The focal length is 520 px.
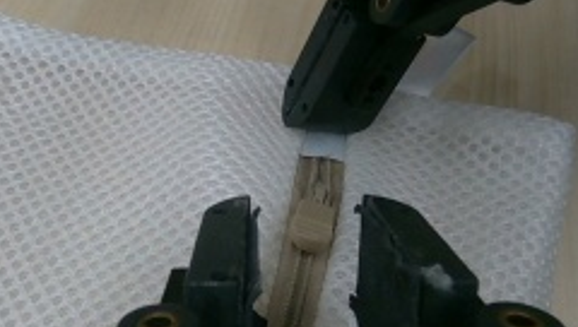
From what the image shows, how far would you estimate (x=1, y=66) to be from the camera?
16.3 cm

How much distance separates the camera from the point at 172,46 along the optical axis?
0.18 metres

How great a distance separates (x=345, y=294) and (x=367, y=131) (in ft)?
0.18

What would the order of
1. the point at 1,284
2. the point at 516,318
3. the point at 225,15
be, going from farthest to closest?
the point at 225,15 → the point at 1,284 → the point at 516,318

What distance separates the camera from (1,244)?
5.31 inches

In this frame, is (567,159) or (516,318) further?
(567,159)

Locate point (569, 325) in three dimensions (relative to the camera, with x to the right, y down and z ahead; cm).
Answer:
(7.6, 4.4, 14.2)

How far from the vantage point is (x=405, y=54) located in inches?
5.49

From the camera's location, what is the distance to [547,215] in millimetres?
146

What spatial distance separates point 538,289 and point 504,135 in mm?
46

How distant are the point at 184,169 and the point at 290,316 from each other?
0.181 ft

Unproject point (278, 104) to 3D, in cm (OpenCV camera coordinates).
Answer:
(-0.4, -1.8, 16.5)

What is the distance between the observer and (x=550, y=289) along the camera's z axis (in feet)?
0.47

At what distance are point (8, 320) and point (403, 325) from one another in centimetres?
10.1

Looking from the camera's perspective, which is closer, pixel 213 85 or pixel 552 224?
pixel 552 224

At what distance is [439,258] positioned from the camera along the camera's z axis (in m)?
0.08

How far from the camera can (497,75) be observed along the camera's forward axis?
18.9 centimetres

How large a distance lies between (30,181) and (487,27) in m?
0.17

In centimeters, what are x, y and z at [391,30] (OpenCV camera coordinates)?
(2.5, -3.3, 13.2)

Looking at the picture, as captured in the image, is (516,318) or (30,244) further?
(30,244)

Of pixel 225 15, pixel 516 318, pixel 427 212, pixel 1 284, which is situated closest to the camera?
pixel 516 318

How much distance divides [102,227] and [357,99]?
0.257 feet

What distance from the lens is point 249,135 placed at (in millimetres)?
158
